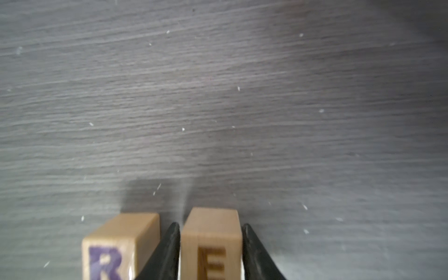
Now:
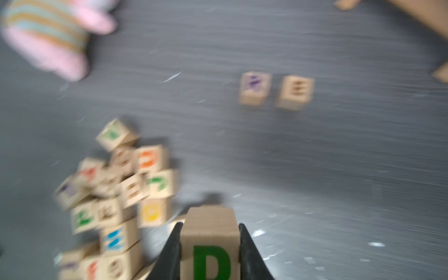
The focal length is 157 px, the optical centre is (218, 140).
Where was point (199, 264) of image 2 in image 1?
moved
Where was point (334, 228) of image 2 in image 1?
out of view
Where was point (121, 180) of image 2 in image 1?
out of view
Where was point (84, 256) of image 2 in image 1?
out of view
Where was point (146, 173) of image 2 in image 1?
out of view
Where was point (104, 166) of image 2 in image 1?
out of view
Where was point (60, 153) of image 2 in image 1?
out of view
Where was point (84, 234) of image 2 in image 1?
out of view
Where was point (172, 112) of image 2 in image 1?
out of view
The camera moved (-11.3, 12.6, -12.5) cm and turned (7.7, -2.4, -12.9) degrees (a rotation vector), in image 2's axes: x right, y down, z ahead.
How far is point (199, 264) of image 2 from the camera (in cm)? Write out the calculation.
Match in image 1: it moved, so can't triangulate
Depth by eye ≈ 7.8 cm
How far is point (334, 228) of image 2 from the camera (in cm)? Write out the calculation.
Match in image 1: out of view, so can't triangulate
Depth by eye ≈ 19.0 cm
